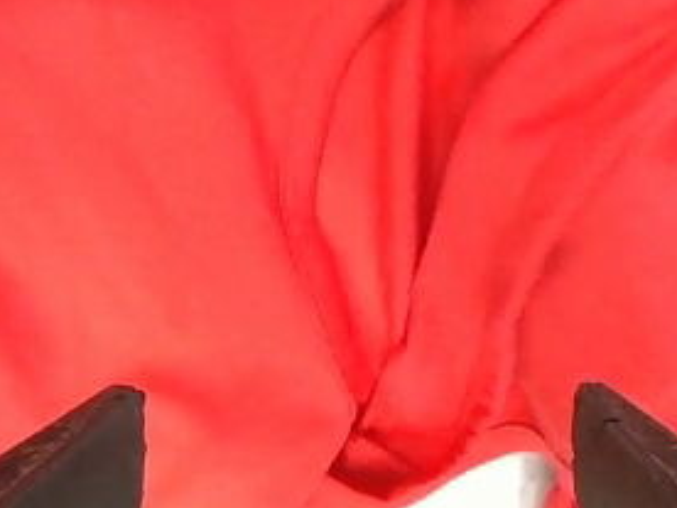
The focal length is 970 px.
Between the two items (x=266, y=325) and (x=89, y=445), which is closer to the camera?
(x=89, y=445)

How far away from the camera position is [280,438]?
251mm

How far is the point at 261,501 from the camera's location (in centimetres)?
25.5

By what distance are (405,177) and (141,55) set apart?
0.214ft

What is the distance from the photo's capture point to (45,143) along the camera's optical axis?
223mm

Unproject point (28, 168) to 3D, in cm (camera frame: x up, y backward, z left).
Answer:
(1.9, -22.5, 7.1)

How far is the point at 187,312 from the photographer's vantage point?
0.245 m

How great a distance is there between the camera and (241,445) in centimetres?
25.2

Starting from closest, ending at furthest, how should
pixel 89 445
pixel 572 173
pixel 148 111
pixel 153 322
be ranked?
pixel 89 445, pixel 572 173, pixel 148 111, pixel 153 322

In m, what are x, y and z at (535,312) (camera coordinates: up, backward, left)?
(-0.013, -0.216, -0.045)

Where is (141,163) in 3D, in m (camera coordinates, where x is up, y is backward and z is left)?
(0.021, -0.227, 0.046)

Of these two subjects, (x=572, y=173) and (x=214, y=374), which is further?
(x=214, y=374)

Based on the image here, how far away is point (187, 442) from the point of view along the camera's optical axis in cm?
25.3

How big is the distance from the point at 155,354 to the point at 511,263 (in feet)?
0.308

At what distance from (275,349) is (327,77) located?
0.071 metres

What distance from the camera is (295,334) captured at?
24.4cm

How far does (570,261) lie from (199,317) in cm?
9.5

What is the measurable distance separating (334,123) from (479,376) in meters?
0.072

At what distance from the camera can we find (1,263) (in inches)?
9.13

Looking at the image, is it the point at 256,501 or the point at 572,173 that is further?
the point at 256,501

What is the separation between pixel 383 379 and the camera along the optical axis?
250 millimetres

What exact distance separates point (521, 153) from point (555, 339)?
43 millimetres

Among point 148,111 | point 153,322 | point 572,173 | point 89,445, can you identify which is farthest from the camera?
point 153,322
